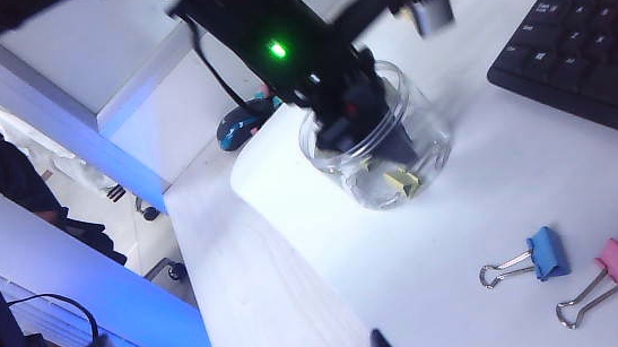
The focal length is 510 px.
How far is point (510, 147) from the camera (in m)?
0.350
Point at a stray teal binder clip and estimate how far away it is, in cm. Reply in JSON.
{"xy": [547, 253], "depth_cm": 27.8}
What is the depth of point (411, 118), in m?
0.362
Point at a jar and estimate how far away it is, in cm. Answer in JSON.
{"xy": [381, 184], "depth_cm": 37.8}
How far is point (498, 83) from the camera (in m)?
0.376
